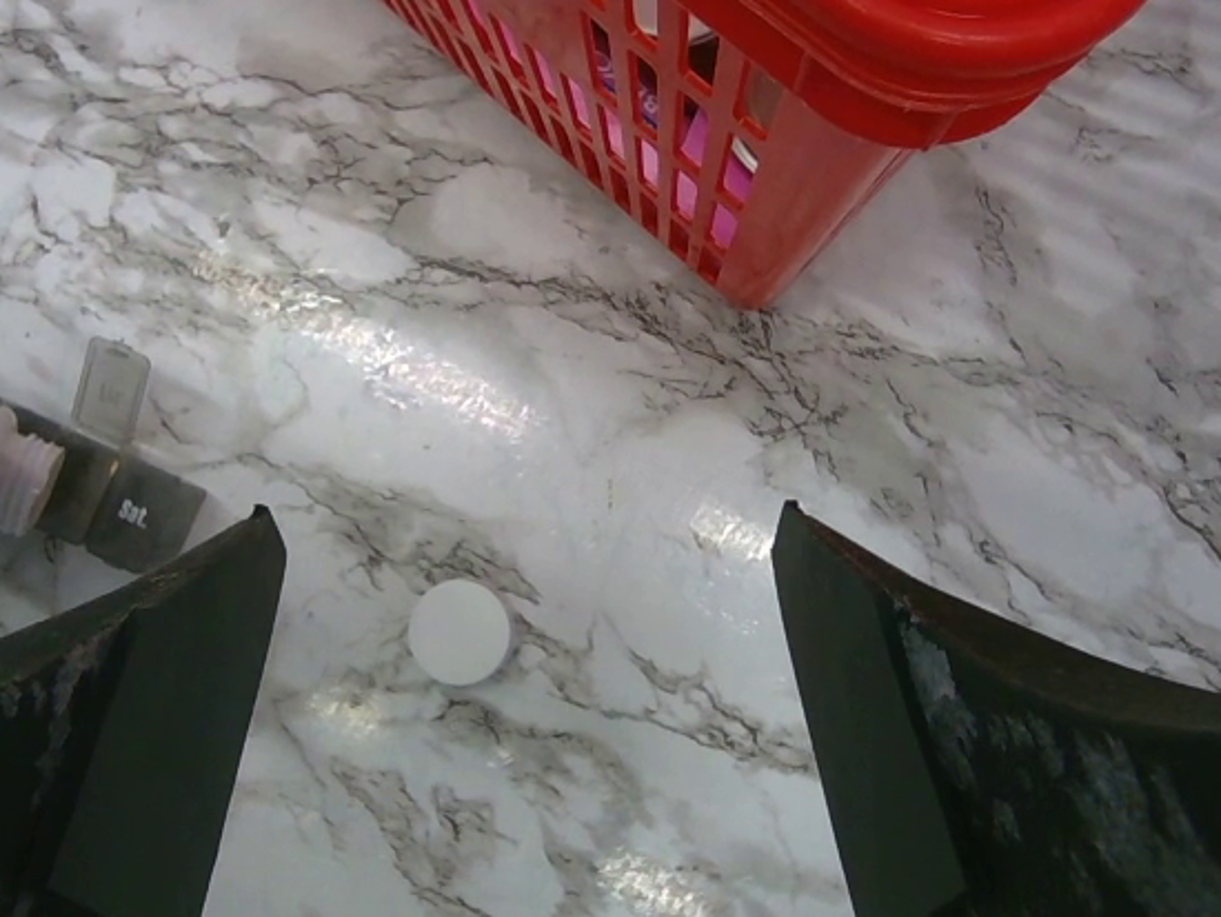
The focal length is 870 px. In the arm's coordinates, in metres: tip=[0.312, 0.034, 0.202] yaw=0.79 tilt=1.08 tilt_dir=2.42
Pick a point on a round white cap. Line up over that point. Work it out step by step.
Round white cap: pixel (458, 633)
Where the gripper would land: (596, 572)
Offset right in the picture ≈ -0.051 m
Offset up in the picture ≈ -0.022 m
Picture right, in the arm's axes = (cos(yaw), sin(yaw)) = (cos(0.79), sin(0.79)) = (0.704, 0.710)
Picture up, in the arm's axes = (-sin(yaw), cos(yaw)) = (-0.710, 0.704)
Move = offset right * picture right + offset up * picture up = -0.051 * (0.704, 0.710) + (-0.022) * (-0.710, 0.704) = (-0.020, -0.052) m
Goal = tip + move = (0.312, 0.034) + (-0.020, -0.052) = (0.292, -0.018) m
Distance to move = sqrt((-0.020)^2 + (-0.052)^2) = 0.056 m
Lined up already (within 0.02 m)? 0.056 >= 0.02, so no
